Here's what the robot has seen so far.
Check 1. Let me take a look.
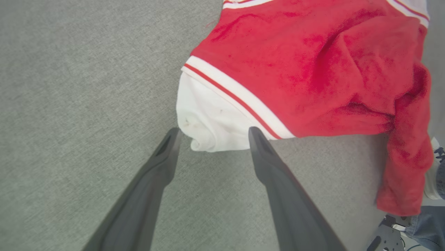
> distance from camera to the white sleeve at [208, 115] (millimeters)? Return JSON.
{"value_mm": 143}
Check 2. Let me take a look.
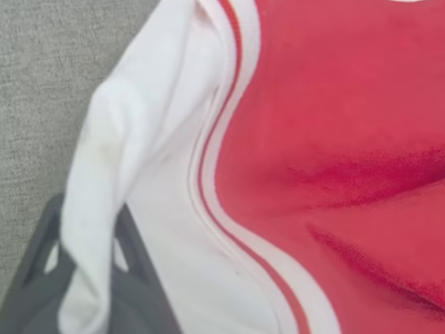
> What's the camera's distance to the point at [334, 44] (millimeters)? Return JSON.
{"value_mm": 240}
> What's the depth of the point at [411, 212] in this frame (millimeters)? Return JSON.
{"value_mm": 204}
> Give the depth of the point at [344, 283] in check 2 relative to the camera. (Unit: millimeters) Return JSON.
{"value_mm": 187}
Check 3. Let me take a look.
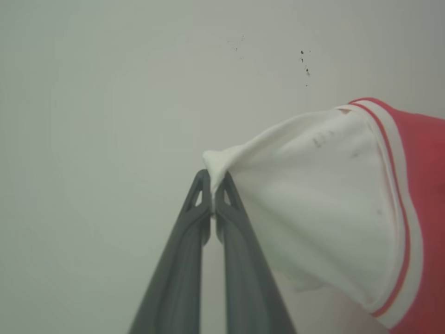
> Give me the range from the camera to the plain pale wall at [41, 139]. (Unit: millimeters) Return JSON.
{"value_mm": 320}
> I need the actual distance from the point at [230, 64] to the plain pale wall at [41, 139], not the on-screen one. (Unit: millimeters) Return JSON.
{"value_mm": 295}
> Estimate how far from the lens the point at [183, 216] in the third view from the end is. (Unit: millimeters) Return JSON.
{"value_mm": 145}
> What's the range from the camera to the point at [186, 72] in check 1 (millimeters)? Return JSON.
{"value_mm": 158}
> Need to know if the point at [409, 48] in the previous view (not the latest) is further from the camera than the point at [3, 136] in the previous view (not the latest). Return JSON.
{"value": true}
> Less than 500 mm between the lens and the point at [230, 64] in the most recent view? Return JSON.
{"value": true}
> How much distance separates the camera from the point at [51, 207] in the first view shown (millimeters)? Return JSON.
{"value_mm": 129}
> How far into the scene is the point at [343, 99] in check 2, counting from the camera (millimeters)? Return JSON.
{"value_mm": 226}
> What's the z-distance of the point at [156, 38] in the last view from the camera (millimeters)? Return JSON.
{"value_mm": 324}
